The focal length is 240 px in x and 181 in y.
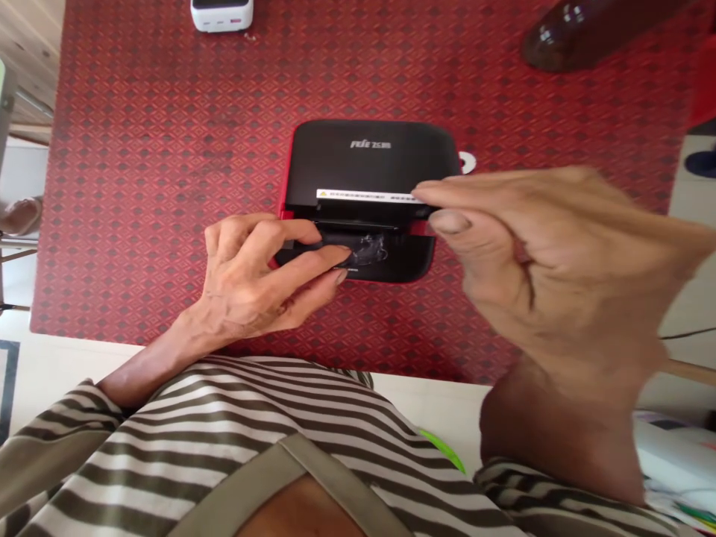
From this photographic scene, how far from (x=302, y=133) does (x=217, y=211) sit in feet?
0.467

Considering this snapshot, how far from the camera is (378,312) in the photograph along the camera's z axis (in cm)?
33.5

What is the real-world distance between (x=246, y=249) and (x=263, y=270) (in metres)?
0.023

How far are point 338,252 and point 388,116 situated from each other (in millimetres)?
272

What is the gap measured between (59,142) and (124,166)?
0.103m

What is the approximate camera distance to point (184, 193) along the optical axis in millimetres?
239

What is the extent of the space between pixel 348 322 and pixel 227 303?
19.7cm

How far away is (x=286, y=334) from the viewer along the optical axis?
0.959ft

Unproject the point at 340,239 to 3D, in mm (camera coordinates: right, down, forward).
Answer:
(-13, -31, 207)

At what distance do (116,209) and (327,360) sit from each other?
368mm

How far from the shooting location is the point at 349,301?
32.1cm

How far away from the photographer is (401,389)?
124.4 centimetres

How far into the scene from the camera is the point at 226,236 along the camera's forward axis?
0.134 m

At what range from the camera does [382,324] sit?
338 mm

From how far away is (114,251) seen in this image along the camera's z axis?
8.17 inches

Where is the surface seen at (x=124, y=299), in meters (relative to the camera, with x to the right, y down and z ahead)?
(-0.275, 0.056, 0.213)

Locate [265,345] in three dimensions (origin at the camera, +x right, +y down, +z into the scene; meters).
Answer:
(-0.103, 0.127, 0.282)

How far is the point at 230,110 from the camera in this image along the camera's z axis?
0.257m
